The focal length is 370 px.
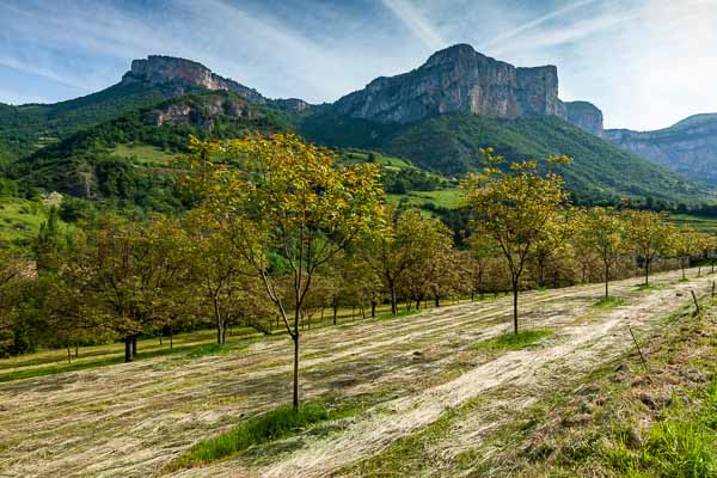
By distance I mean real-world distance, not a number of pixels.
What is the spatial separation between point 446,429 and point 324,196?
7.73 m

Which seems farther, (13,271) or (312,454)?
(13,271)

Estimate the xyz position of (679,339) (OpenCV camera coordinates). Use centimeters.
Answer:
(1229, 387, 1426)

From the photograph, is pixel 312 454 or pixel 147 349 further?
pixel 147 349

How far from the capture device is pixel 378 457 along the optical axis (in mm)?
9289

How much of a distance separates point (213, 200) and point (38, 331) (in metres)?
44.3

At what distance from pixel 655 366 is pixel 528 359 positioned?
6.32 meters

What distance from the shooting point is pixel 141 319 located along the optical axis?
37312 millimetres

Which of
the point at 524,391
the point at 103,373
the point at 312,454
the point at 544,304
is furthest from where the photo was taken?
the point at 544,304

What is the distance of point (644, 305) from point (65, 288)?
52.5 meters

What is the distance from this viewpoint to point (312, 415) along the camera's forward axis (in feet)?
40.3

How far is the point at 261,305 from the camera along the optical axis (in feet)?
150

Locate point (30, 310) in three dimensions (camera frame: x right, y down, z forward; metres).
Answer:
(-39.93, 8.66, 45.31)

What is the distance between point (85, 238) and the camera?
38.1m

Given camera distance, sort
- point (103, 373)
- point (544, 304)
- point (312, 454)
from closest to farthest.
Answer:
point (312, 454) → point (103, 373) → point (544, 304)

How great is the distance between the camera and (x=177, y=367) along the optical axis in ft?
81.6

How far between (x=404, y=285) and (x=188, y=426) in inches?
1873

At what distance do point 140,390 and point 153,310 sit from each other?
2088 cm

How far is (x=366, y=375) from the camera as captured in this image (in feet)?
56.9

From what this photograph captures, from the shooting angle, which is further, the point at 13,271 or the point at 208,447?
the point at 13,271

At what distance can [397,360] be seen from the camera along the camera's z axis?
19906 millimetres

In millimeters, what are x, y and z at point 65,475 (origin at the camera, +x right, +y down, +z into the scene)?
(-8110, 6524, 10289)

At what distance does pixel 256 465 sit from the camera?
9453 mm
